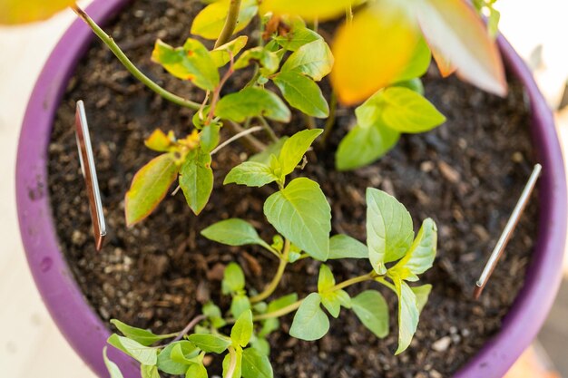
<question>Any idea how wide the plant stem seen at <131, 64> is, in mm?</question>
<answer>4 millimeters.</answer>
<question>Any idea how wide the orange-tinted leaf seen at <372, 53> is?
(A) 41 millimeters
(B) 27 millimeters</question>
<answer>(B) 27 millimeters</answer>
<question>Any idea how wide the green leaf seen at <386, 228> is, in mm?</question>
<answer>23 millimeters.</answer>
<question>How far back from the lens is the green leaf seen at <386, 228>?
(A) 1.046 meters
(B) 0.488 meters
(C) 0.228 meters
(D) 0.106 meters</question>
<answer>(B) 0.488 meters</answer>
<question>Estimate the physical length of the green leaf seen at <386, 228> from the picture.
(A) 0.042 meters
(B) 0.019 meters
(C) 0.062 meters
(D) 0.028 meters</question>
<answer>(A) 0.042 meters</answer>
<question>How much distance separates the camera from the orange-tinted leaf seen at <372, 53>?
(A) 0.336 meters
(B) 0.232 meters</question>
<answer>(A) 0.336 meters</answer>
